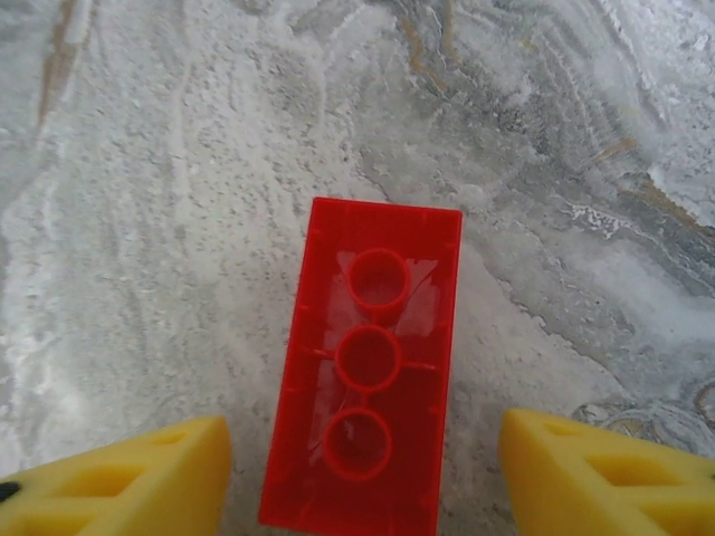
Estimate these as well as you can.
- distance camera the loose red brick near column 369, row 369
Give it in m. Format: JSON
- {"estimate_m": 0.088}
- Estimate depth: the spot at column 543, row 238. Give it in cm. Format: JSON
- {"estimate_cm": 11.0}
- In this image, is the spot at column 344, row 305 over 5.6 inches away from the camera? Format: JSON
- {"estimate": false}
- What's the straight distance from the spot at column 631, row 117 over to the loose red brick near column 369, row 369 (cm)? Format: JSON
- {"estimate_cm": 9.9}
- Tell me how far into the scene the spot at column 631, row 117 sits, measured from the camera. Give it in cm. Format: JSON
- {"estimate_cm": 11.7}
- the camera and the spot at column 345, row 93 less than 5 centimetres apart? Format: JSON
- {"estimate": false}
